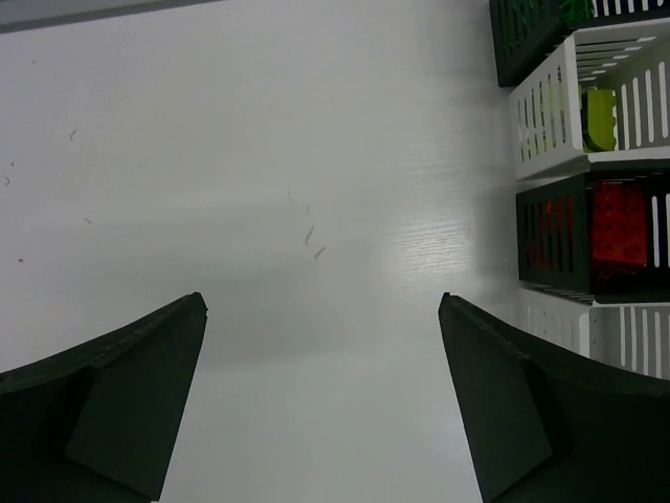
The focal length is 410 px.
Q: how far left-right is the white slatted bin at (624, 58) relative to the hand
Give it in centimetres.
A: Something like 21.0 cm to the right.
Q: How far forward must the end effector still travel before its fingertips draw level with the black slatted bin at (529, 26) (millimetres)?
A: Approx. 217 mm.
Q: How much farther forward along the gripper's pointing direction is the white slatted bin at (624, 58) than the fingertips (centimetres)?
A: Approx. 20.6 cm.
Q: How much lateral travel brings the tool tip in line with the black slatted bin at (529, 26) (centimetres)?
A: My estimate is 14.0 cm to the right.
